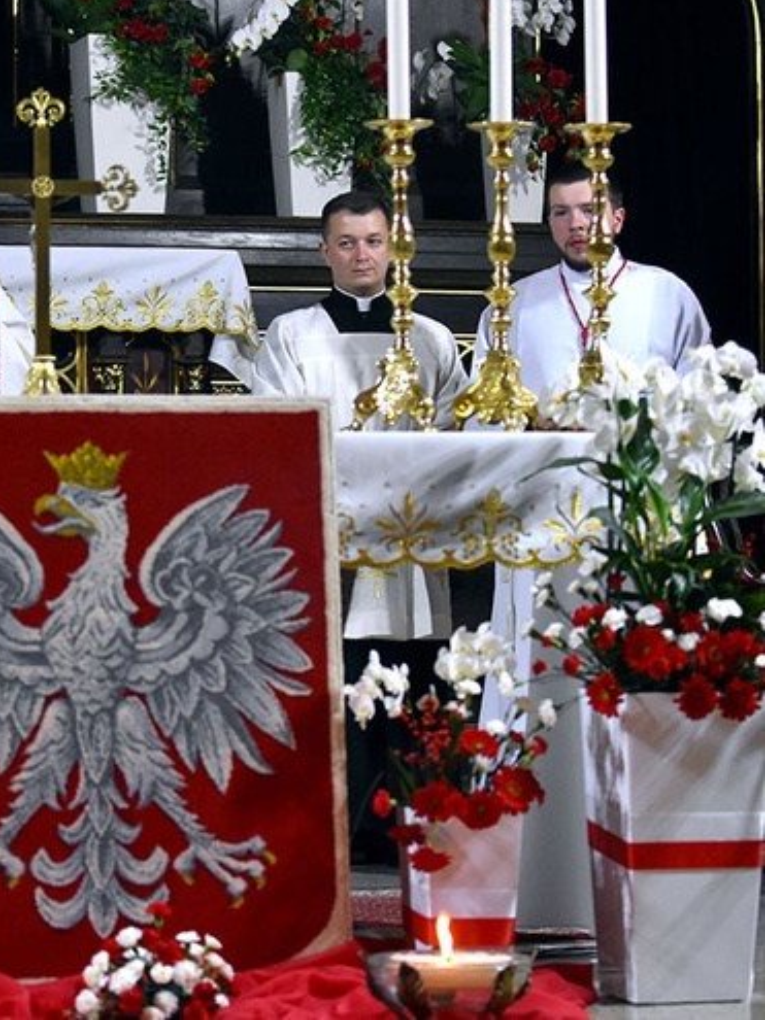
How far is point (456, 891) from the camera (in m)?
8.201
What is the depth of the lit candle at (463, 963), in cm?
736.6
